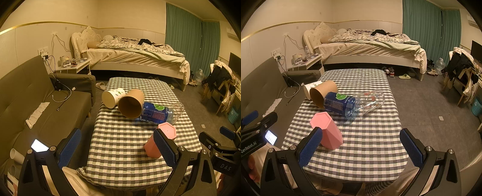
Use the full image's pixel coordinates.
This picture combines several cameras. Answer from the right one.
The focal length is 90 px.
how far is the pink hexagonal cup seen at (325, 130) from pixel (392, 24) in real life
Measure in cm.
305.8 cm
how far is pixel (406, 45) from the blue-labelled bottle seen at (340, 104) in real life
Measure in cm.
147.1 cm
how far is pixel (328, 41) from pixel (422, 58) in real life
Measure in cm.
168.2 cm
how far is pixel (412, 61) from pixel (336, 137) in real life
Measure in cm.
158.7 cm
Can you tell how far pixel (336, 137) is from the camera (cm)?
20.4 cm
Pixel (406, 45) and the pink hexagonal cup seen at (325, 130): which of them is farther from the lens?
pixel (406, 45)
